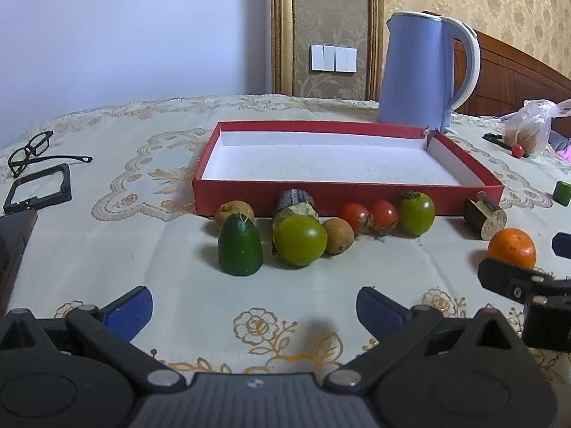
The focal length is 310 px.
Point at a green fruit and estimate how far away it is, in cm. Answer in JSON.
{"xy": [239, 244], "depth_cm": 19.4}
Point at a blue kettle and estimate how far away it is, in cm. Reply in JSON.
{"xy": [417, 95], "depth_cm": 47.0}
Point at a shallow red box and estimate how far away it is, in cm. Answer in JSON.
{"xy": [343, 163], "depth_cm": 36.0}
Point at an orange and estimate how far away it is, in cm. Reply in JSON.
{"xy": [512, 246], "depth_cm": 17.2}
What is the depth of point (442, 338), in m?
0.077
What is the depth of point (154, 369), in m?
0.062
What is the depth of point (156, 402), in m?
0.051
